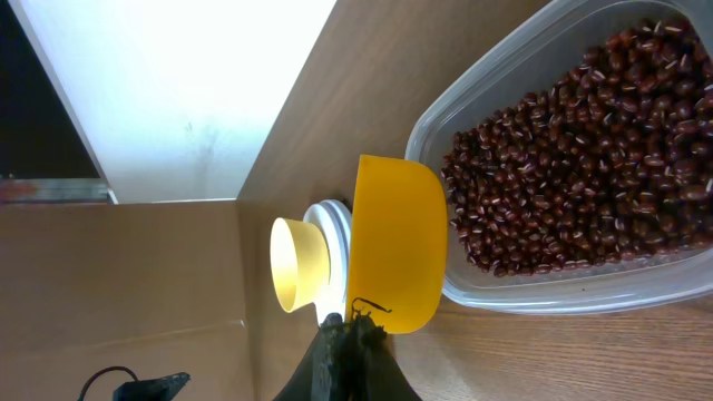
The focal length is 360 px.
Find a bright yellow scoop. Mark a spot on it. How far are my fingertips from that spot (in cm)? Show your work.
Where the fingertips would meet: at (352, 332), depth ≈ 9.5 cm
Bright yellow scoop: at (399, 216), depth ≈ 12.0 cm
Ahead = object depth − fingertip depth = 12.0 − 9.5 = 2.5 cm
Right of the fingertips ≈ 1.5 cm
Down from the fingertips ≈ -2.9 cm
Distance = √(ahead² + right² + down²) = √(2.5² + 1.5² + (-2.9)²) = 4.1 cm
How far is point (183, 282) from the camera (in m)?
1.12
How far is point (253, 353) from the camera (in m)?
1.08
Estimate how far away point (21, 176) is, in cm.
106.4
